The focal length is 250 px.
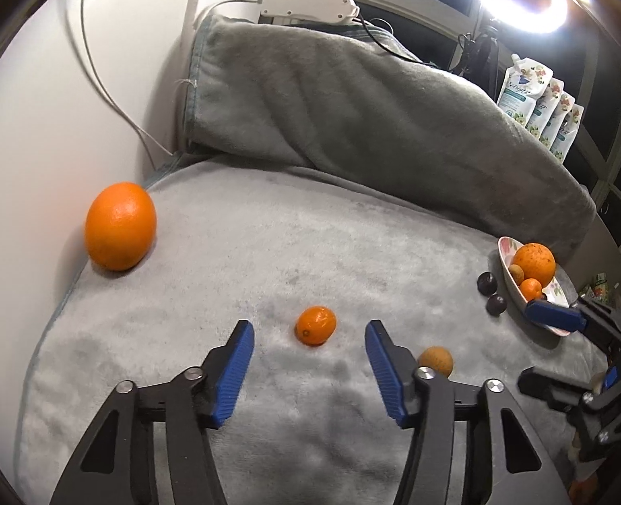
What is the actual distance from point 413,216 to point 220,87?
29.1cm

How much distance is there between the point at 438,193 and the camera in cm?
31.3

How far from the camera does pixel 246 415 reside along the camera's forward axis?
0.359 ft

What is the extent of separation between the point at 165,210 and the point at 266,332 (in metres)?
0.161

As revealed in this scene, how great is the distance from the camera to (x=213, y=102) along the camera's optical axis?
0.227m

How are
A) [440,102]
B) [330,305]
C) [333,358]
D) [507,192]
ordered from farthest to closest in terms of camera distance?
[507,192] > [440,102] > [330,305] > [333,358]

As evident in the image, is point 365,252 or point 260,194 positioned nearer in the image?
point 365,252

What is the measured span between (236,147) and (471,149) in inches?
11.87

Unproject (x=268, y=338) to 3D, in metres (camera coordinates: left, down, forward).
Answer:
(0.027, 0.054, 0.150)

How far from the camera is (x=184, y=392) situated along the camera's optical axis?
62mm

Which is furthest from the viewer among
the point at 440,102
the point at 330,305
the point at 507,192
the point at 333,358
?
the point at 507,192

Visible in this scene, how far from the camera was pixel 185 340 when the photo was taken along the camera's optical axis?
5.25 inches

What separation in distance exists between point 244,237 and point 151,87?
0.213 metres

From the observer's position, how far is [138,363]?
112 mm

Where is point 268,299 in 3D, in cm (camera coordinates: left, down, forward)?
(3.0, 3.3, 17.2)

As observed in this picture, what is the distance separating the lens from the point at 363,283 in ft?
0.670

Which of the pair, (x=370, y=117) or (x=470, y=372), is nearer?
(x=470, y=372)

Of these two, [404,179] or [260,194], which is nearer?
[260,194]

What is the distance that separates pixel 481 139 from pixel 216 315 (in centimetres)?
35.7

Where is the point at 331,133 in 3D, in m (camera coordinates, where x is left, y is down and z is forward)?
(-0.025, -0.147, 0.279)

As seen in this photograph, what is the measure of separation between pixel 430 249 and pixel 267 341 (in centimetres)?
21.1

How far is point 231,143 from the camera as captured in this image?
0.266 metres

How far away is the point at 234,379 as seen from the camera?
8.0 cm
